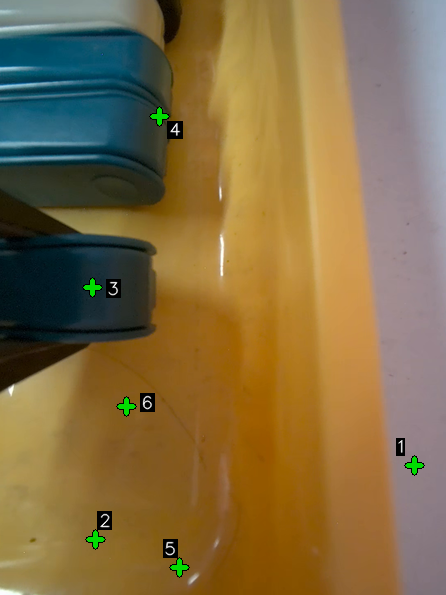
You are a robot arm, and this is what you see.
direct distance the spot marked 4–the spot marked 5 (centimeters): 16.0
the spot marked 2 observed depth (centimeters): 10.0
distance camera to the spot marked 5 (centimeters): 9.6
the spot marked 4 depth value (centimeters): 10.1
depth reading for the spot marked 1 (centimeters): 9.4
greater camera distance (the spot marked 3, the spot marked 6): spot marked 6
